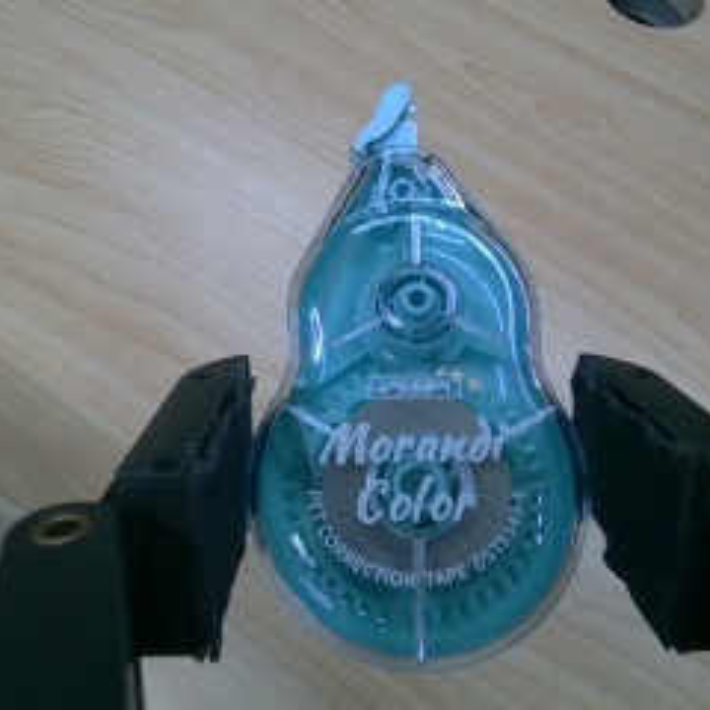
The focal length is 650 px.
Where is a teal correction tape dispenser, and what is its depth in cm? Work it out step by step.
Position in the image: (421, 471)
Edge pixels: (420, 149), (420, 667)
Size in the image = 667 - 149 = 518 px
Physical size ≈ 7.0 cm
Distance = focal length * physical size / size in the image = 650 * 7.0 / 518 = 8.8 cm
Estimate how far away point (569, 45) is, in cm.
30.0
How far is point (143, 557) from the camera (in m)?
0.070
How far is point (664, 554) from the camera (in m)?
0.073
